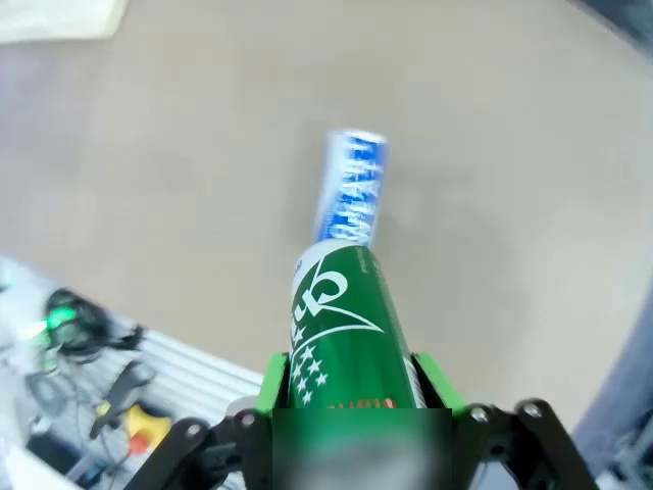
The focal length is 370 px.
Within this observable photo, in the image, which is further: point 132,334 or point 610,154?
point 132,334

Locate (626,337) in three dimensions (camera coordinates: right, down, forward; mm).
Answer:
(413, 117, 391)

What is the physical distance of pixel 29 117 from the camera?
37.5 centimetres

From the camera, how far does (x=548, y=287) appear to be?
1.261 feet

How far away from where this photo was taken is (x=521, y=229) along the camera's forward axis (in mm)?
372

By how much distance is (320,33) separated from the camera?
0.338m

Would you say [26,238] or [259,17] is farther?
[26,238]

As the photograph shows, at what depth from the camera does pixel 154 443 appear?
0.556 metres

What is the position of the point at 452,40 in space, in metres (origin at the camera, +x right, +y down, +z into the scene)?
(0.126, -0.222, 0.329)

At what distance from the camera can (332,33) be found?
13.26 inches

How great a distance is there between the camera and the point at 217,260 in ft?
1.324

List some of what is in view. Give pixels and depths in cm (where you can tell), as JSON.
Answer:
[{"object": "blue can", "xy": [354, 187], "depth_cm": 33.3}, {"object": "green can", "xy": [344, 332]}]

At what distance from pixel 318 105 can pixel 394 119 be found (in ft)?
0.256

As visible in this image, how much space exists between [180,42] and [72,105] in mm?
172

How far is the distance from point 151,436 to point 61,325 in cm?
25.8

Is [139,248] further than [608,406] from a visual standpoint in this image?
No

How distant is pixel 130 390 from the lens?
0.558 meters

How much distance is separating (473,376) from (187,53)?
0.507 metres
